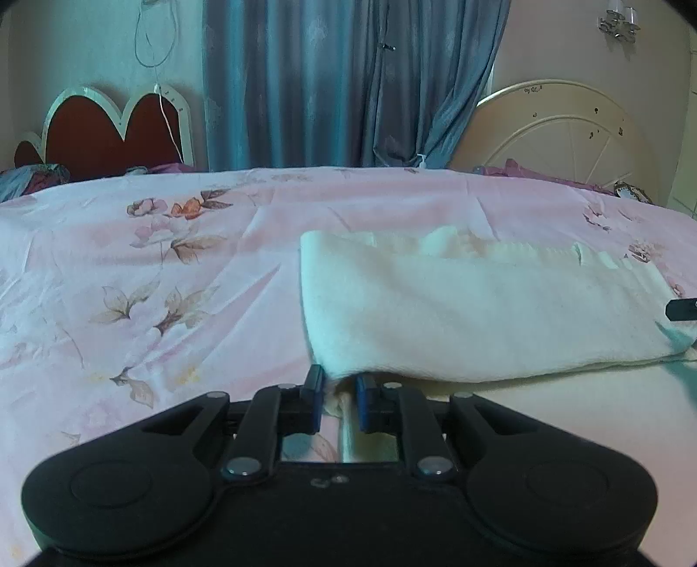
Out of the spot at pixel 334,89 and the spot at pixel 396,191, the one further from the camera is the spot at pixel 334,89.
The direct distance between the spot at pixel 517,49 and the spot at pixel 163,294 works out to 179 centimetres.
The range from the camera to the spot at pixel 231,111 is 122 centimetres.
Relative to the camera, the spot at pixel 261,281 sits at a depth of 23 centimetres.
The spot at pixel 334,89 and the spot at pixel 231,111 sit about 47 centimetres from each other.
The camera sees the spot at pixel 501,326 at a depth of 19 centimetres.
